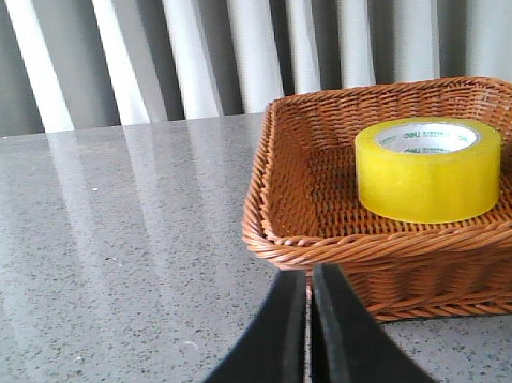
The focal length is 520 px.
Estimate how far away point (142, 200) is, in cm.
50.0
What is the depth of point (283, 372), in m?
0.07
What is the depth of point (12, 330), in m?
0.33
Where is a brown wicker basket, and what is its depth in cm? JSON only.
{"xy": [491, 261], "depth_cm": 26.5}
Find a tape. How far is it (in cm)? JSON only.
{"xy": [426, 170], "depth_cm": 36.4}
